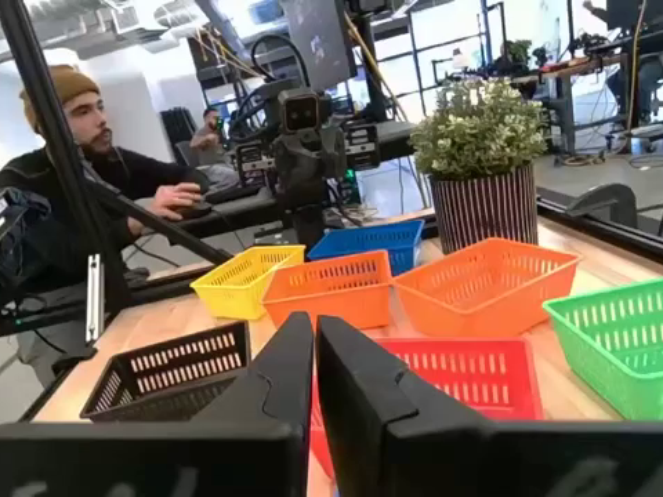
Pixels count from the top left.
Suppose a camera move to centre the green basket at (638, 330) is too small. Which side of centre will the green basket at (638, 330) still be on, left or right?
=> Right.
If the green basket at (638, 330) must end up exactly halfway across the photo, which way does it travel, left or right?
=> Left.
